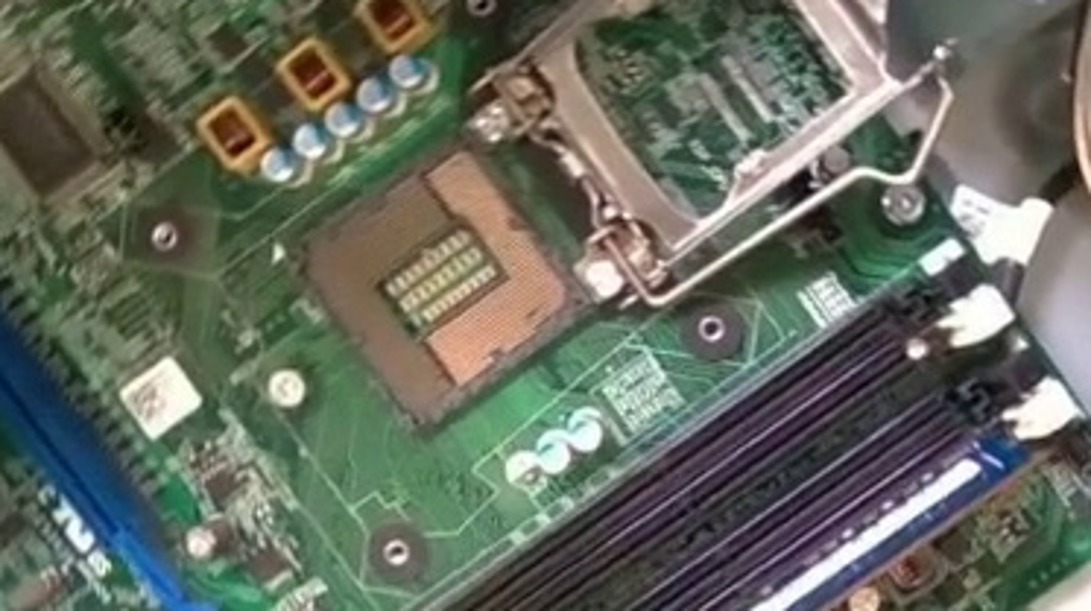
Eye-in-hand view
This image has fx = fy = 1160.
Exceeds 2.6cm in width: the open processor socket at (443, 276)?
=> yes
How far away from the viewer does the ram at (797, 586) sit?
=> 20.4cm
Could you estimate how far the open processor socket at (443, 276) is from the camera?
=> 22.1cm
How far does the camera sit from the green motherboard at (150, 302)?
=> 22.2cm
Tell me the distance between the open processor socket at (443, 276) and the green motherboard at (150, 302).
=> 5.7cm
